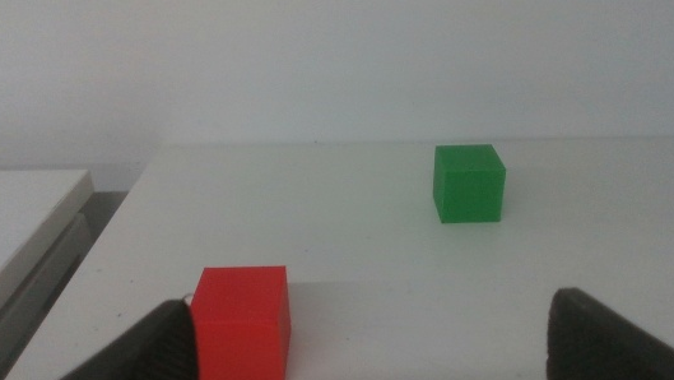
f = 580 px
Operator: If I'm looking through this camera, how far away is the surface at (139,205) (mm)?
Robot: Close to 549 millimetres.
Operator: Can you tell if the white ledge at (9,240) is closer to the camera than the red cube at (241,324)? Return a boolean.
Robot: false
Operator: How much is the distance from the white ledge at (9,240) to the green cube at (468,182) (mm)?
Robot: Approximately 386 millimetres.
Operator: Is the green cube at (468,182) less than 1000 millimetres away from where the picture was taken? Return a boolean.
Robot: true
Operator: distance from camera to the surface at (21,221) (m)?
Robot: 0.518 metres from the camera.
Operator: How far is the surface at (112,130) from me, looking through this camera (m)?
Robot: Its depth is about 0.654 metres.
